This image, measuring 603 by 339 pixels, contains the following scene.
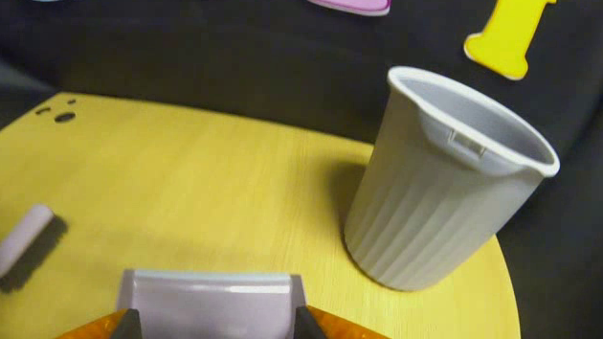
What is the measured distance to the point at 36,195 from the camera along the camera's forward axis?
364mm

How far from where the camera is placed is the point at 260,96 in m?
0.635

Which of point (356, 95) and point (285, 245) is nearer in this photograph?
point (285, 245)

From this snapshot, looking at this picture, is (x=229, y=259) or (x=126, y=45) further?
(x=126, y=45)

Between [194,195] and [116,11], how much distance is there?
1.546 feet

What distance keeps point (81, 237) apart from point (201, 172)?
24.1cm

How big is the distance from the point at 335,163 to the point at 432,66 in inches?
11.78

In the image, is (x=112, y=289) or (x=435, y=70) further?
(x=435, y=70)

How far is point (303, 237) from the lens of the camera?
43.9cm

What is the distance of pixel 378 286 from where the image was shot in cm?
38.9

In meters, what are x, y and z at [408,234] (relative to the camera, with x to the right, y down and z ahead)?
(0.125, 0.079, 0.330)

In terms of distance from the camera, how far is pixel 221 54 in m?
0.558

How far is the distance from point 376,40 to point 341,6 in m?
0.094

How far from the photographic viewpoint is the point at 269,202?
48.7 centimetres

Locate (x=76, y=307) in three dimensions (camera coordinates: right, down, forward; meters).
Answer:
(-0.244, 0.183, 0.244)

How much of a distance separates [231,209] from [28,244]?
0.980ft

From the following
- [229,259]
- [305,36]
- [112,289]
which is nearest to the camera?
[112,289]

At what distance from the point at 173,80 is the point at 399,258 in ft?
1.920

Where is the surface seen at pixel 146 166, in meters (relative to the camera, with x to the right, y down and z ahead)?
(-0.273, -0.009, 0.495)

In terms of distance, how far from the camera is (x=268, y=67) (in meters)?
0.578

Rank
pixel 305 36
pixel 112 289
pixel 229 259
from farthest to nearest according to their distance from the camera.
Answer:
pixel 305 36
pixel 229 259
pixel 112 289

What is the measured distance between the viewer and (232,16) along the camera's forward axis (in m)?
0.491

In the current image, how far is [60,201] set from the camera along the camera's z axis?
1.213 ft
